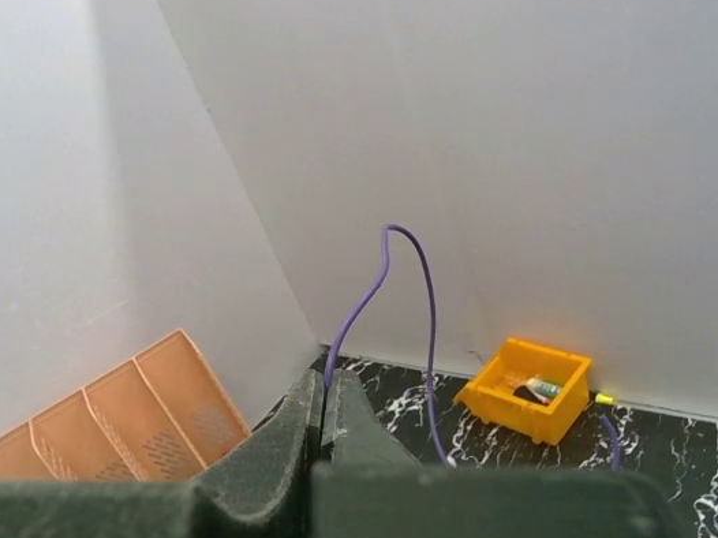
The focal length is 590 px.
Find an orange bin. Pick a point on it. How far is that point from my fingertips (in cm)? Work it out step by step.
Where the fingertips would meet: at (327, 383), depth ≈ 14.9 cm
Orange bin: at (524, 361), depth ≈ 92.3 cm
Forward = object depth − fingertip depth = 92.3 − 14.9 = 77.4 cm
Right of the fingertips ≈ 26.7 cm
Down from the fingertips ≈ 5.7 cm
Straight-line distance = √(forward² + right² + down²) = √(77.4² + 26.7² + 5.7²) = 82.1 cm
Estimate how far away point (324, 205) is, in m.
0.988
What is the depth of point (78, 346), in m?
0.874
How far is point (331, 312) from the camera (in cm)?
116.2
